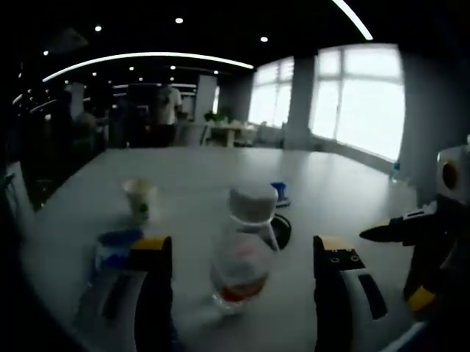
Give the small white cup's coordinates in the camera frame, in cm, with axes x forward, y right, z up.
Answer:
(24.1, -18.2, -3.7)
